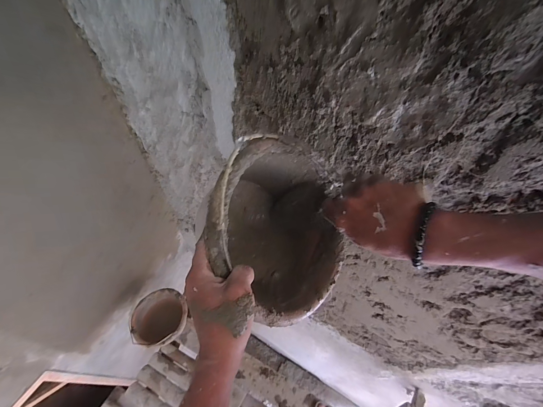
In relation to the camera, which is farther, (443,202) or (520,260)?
(443,202)

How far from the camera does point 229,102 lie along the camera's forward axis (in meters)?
0.542

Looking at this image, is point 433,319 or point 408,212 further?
point 433,319

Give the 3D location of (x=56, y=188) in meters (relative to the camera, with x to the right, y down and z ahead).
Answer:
(-0.691, -0.049, 0.840)

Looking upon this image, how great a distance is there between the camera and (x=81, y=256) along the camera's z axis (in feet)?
3.376

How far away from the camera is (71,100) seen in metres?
0.753

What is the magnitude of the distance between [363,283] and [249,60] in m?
0.675

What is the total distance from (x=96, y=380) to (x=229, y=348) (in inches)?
70.01

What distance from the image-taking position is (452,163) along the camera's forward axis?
38.7 cm

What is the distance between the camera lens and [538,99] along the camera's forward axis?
286 mm

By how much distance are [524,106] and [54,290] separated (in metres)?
1.366

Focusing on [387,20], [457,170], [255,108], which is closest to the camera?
[387,20]

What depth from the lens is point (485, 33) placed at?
0.898ft

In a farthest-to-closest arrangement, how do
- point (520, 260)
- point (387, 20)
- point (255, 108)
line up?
point (255, 108)
point (387, 20)
point (520, 260)

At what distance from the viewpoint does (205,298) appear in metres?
0.250

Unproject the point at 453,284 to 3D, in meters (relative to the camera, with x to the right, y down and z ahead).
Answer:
(0.403, 0.178, 0.575)

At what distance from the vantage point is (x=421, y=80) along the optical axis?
0.336m

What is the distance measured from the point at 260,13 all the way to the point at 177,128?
1.517ft

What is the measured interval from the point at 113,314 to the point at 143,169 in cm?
79.8

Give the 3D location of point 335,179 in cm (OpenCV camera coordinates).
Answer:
(10.1, -3.8, 41.4)

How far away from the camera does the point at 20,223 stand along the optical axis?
0.776 metres

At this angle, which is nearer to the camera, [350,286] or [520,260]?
[520,260]

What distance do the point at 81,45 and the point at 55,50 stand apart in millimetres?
65
